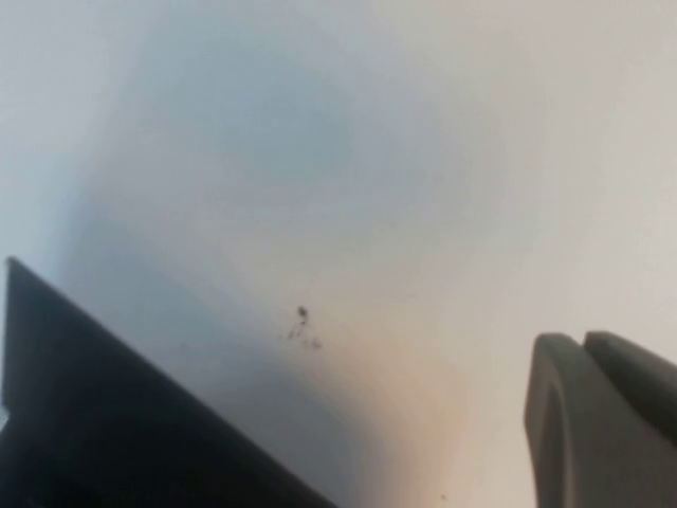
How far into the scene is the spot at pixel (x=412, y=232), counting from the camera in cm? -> 22.9 cm.
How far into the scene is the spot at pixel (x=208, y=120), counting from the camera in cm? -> 24.3 cm.
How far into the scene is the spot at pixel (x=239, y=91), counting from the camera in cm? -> 24.1 cm.
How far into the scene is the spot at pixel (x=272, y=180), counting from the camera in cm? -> 23.8 cm.
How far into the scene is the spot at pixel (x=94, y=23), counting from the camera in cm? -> 25.2 cm.
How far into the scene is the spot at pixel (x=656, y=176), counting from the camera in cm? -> 21.5 cm.
